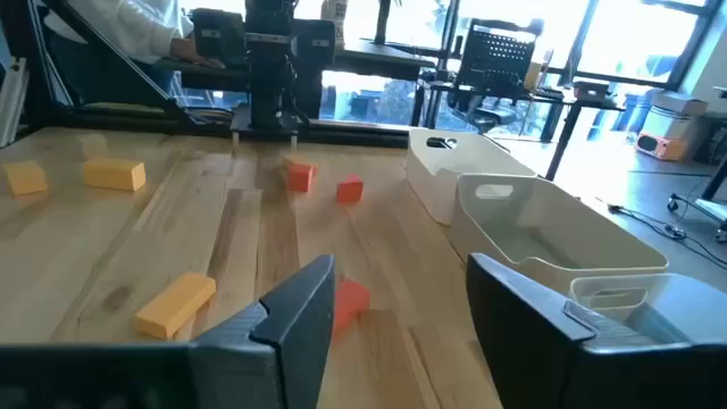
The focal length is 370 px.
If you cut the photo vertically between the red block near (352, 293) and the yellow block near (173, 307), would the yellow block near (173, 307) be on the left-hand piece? yes
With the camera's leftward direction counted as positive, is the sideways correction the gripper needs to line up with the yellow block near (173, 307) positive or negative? positive
